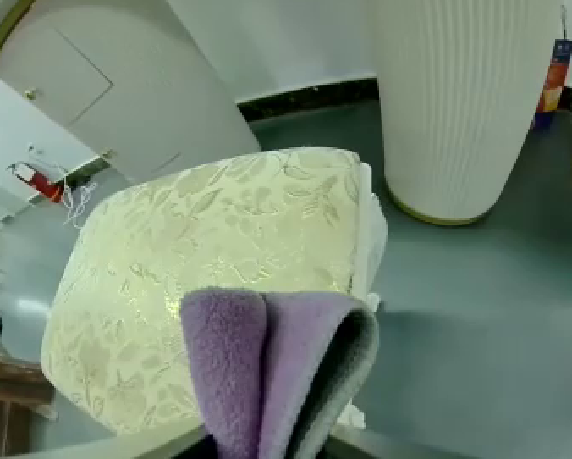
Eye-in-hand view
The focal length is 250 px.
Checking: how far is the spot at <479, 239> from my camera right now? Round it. 52 centimeters
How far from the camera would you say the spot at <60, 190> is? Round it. 161 centimeters
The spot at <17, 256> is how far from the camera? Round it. 160 centimeters
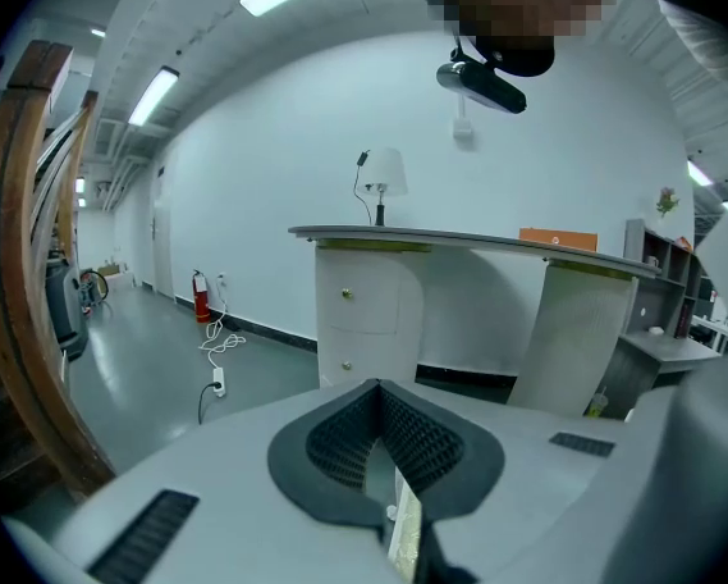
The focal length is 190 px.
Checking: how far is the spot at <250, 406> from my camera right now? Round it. 75 centimeters
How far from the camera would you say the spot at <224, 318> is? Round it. 151 centimeters
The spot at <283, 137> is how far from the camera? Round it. 102 centimeters
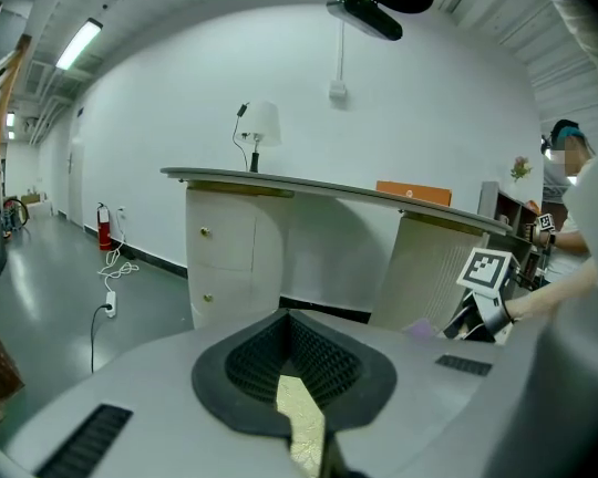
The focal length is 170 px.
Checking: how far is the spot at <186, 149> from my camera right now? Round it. 87 centimeters
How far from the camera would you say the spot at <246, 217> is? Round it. 44 centimeters
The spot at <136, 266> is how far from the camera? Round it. 104 centimeters
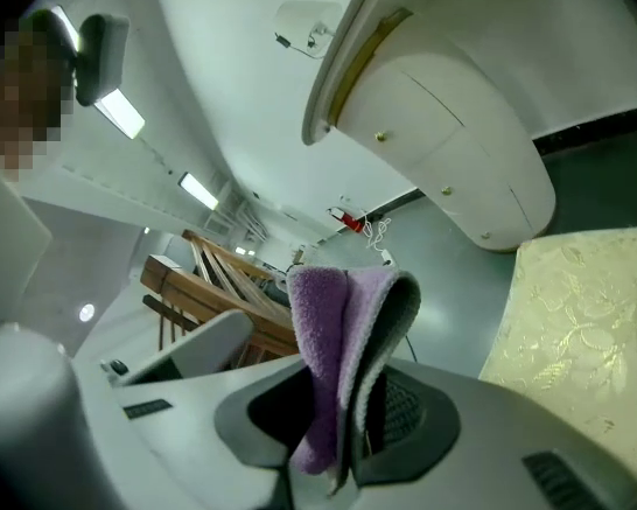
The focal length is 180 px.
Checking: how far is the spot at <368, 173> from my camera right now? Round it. 124 centimeters
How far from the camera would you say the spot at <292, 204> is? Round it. 287 centimeters
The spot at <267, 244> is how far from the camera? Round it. 591 centimeters
